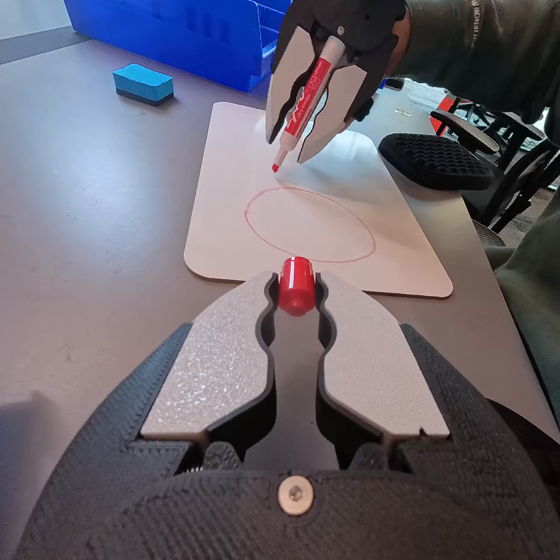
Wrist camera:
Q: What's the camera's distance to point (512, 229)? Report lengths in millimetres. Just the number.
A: 1955
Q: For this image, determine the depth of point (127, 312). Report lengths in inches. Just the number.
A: 7.1
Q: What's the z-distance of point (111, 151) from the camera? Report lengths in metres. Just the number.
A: 0.288
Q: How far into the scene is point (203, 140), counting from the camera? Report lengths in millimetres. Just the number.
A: 340
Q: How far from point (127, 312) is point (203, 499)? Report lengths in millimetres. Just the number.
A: 154
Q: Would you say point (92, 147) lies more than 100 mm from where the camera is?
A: yes
